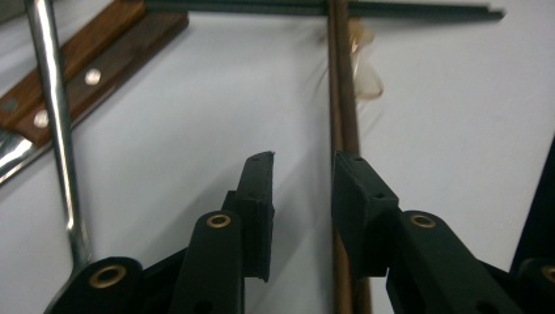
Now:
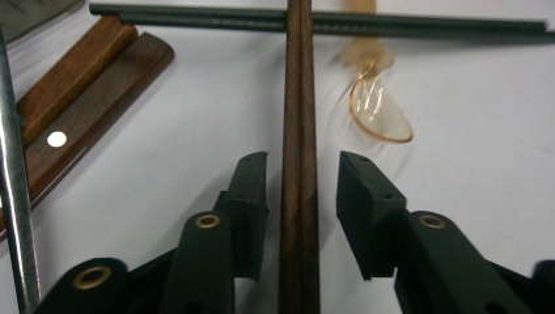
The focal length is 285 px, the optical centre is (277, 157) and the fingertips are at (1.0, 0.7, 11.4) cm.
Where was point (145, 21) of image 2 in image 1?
out of view
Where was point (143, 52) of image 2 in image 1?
[164, 16]
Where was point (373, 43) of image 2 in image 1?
[355, 22]
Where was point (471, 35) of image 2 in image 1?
[433, 14]
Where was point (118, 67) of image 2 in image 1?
[142, 26]
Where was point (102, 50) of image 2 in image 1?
[130, 12]
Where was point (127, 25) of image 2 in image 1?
out of view
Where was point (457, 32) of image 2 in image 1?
[422, 11]
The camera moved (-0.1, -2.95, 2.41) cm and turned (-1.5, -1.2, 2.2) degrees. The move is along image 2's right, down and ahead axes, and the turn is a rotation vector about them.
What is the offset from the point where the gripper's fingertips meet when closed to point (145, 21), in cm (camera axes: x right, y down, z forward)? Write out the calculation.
In image 1: out of view, so can't triangulate
Estimated depth ≈ 12.1 cm
Right of the camera = (x - centre x) · depth / focal length = (145 - 277) · 12.1 / 285 = -5.6 cm
Down from the camera = (y - centre y) · depth / focal length = (21 - 157) · 12.1 / 285 = -5.8 cm
From the fingertips = (right, down, depth) - fingertips = (-5.6, -5.8, 12.1) - (1.0, 0.7, 11.4) = (-6.6, -6.5, 0.7) cm
Between the fingers? no
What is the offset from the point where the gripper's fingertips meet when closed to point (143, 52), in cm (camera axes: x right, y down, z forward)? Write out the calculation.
In image 1: (164, 16)
Lens distortion: small
With the camera's turn undone = (164, 16) rotated by (1.5, 1.2, -2.2) degrees = (164, 12)
Parallax in y = 12 - 52 = -40 px
Pixels from centre = 12 - 157 = -145 px
Depth = (focal length · move down - pixels from centre · move ahead) / parallax = (285 · (-2.95) - (-145) · 2.41) / (-40) = (-840.75 - (-349.45)) / (-40) = -491.3 / (-40) = 12.3 cm
Right of the camera = (x - centre x) · depth / focal length = (143 - 277) · 12.3 / 285 = -5.8 cm
Down from the camera = (y - centre y) · depth / focal length = (52 - 157) · 12.3 / 285 = -4.5 cm
From the fingertips = (right, down, depth) - fingertips = (-5.8, -4.5, 12.3) - (1.0, 0.7, 11.4) = (-6.8, -5.2, 0.9) cm
Between the fingers? no
